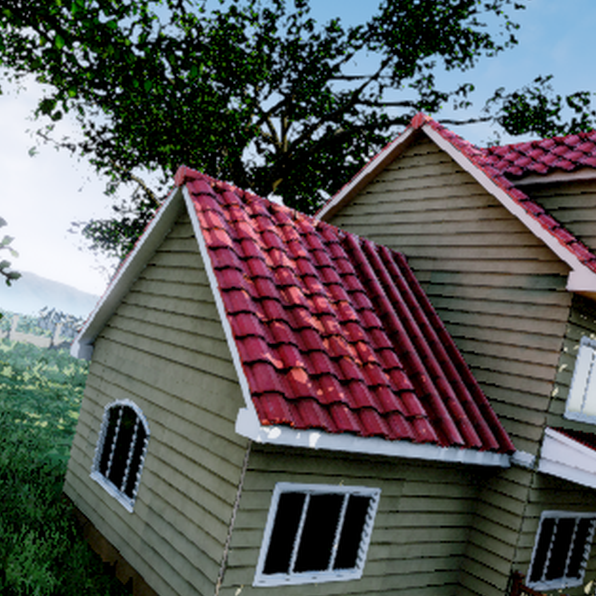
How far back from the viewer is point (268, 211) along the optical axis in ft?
35.4

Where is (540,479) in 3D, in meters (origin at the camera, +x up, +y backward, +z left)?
(-3.02, -9.87, -3.97)

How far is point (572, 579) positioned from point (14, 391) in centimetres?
2147

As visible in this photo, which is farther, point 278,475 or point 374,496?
point 374,496

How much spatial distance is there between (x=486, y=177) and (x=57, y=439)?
13.6m

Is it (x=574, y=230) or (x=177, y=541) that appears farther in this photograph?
(x=574, y=230)

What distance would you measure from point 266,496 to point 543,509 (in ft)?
17.1

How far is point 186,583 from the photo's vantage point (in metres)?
7.80

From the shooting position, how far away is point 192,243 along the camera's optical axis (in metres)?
9.83

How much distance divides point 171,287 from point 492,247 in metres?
5.88

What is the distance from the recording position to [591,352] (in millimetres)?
10604

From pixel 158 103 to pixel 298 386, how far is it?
3753mm

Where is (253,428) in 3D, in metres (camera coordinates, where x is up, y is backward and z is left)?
(-1.54, -6.97, 0.52)

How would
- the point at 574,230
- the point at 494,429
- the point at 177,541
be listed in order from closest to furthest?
the point at 177,541 → the point at 494,429 → the point at 574,230

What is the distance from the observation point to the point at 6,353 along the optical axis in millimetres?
36028

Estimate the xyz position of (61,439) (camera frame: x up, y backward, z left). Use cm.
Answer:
(-431, -1777, 712)

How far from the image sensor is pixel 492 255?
1137 cm

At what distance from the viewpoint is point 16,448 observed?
51.6ft

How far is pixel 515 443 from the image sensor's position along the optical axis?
10104mm

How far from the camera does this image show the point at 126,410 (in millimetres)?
10510

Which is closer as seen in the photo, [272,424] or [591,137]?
[272,424]

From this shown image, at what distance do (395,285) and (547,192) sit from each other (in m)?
3.15

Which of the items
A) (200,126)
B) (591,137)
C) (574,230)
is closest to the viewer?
(574,230)
